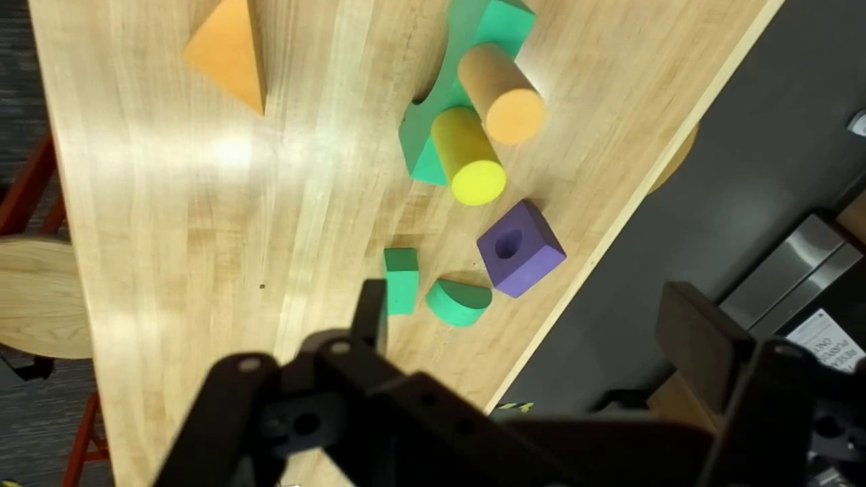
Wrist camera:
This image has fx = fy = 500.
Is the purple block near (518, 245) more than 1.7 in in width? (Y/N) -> Y
